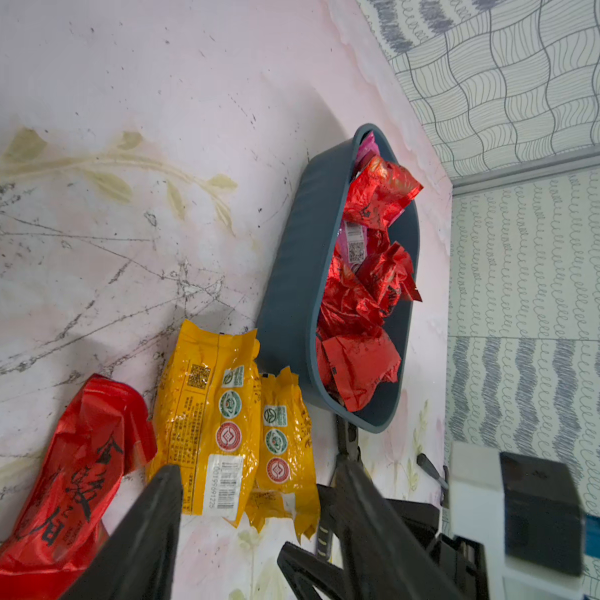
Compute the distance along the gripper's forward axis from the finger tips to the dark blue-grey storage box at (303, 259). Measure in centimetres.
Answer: 18.3 cm
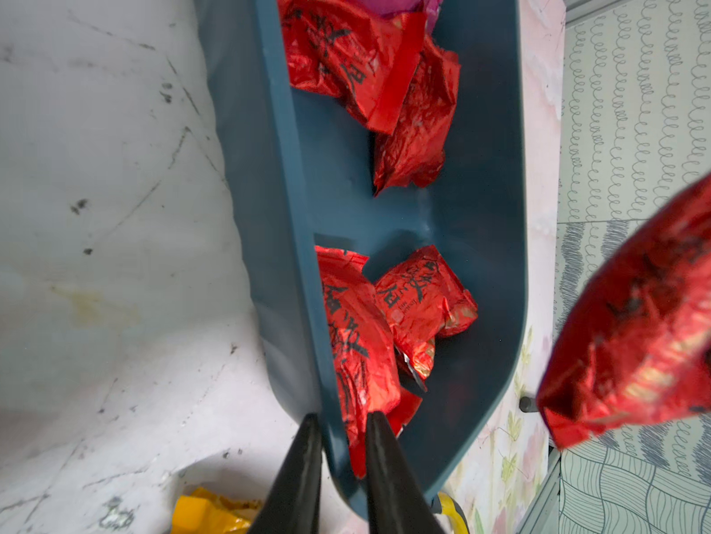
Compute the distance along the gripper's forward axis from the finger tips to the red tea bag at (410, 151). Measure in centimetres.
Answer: 11.9 cm
